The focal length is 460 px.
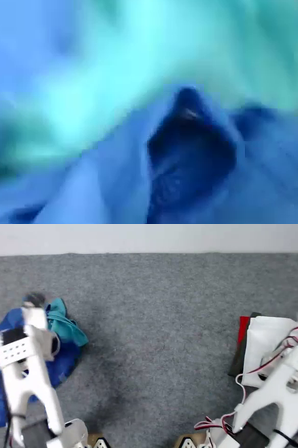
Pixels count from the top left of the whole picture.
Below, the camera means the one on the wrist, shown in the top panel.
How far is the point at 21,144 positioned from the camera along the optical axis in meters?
0.165

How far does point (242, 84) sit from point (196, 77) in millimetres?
18

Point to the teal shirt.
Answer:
(225, 25)

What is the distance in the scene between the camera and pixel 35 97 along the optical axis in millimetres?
162

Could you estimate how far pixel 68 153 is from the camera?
6.53 inches

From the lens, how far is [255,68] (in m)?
0.175

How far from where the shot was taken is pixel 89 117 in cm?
16.7

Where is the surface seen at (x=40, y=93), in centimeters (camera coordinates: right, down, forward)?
(-3.8, -0.6, 16.2)

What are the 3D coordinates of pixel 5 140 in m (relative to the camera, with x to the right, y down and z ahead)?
(-0.051, 0.010, 0.164)

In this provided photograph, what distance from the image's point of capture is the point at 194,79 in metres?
0.171

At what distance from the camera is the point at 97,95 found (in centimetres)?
16.8

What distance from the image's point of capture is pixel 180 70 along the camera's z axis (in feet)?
0.558

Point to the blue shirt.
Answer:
(245, 177)
